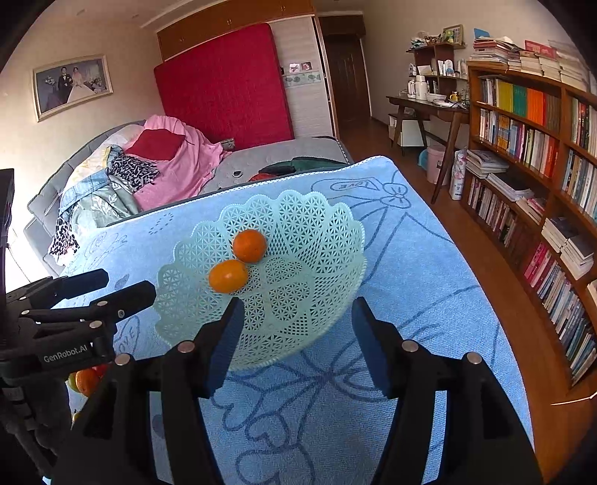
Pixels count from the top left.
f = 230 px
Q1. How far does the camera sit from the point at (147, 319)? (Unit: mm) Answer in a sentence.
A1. The picture puts the point at (147, 319) at a depth of 241 mm.

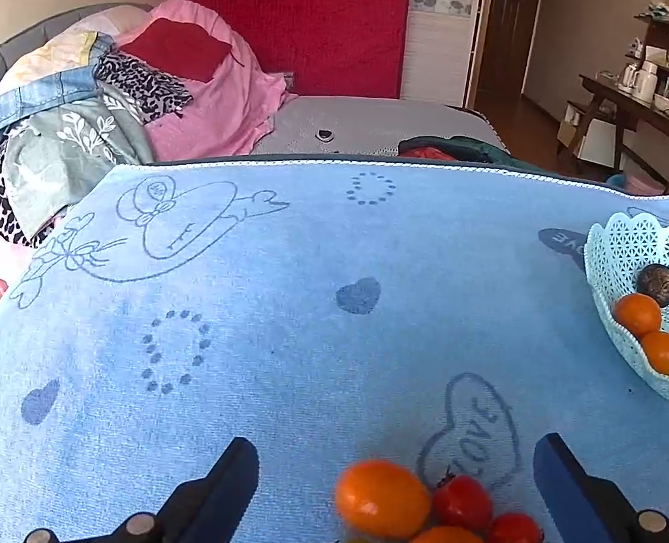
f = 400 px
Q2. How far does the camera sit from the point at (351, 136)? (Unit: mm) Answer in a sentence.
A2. The picture puts the point at (351, 136) at a depth of 1559 mm.

